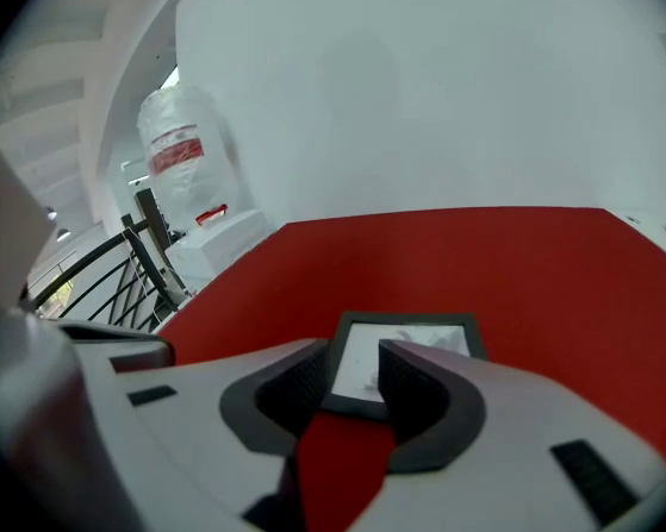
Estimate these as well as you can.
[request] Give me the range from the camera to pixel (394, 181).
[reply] 46.7 cm
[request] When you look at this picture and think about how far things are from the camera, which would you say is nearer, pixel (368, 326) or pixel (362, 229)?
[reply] pixel (368, 326)
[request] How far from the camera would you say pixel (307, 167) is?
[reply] 53.1 cm
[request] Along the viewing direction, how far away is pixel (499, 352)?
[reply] 12.7 cm
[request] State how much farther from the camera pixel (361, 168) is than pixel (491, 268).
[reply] 25.8 cm
